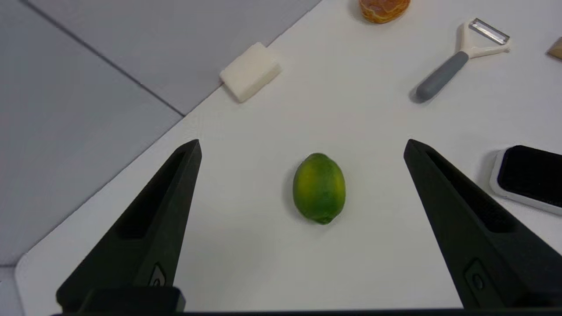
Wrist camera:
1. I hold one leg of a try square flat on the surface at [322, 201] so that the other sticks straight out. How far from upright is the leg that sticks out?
About 25°
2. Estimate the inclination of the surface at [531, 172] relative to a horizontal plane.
About 1°
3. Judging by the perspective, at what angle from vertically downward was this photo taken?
About 22°
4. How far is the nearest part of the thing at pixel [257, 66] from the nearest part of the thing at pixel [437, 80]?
About 20 cm
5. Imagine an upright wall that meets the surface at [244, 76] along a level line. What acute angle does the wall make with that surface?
About 87°
